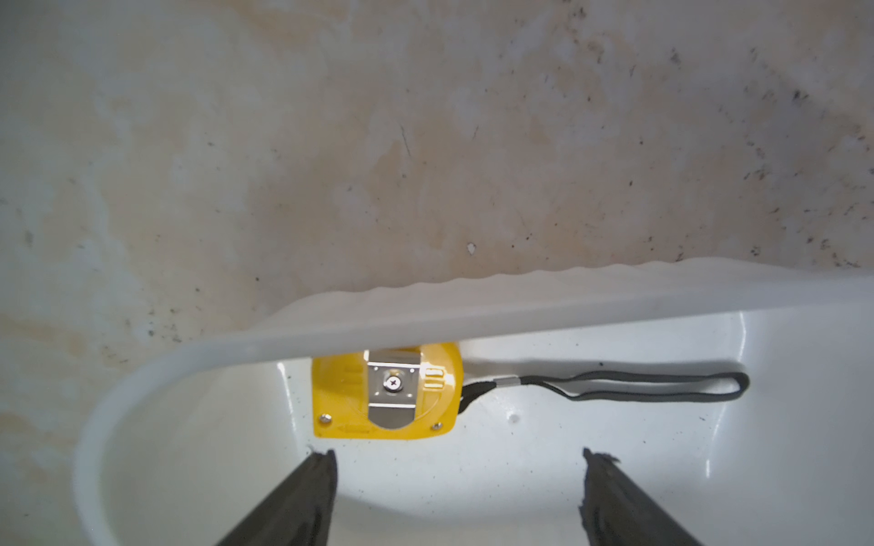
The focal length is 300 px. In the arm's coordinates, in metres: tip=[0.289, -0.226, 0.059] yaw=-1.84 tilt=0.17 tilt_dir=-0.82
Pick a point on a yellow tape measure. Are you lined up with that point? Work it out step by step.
Yellow tape measure: at (383, 395)
Where the gripper would land: (442, 412)
Error right in the image ≈ -0.021 m
Error up in the image ≈ 0.009 m
Image right, in the arm's axes = (cos(yaw), sin(yaw)) = (cos(-1.84), sin(-1.84)) = (-0.266, -0.964)
Image up, in the arm's axes = (-sin(yaw), cos(yaw)) = (0.964, -0.266)
Move = error right * image right + error up * image up = -0.021 * (-0.266, -0.964) + 0.009 * (0.964, -0.266) = (0.014, 0.018) m
Target = tip + move = (0.289, -0.226) + (0.014, 0.018) = (0.303, -0.208) m
Distance to move = sqrt(0.014^2 + 0.018^2) = 0.023 m
Lined up (within 0.02 m)? 0.023 >= 0.02, so no
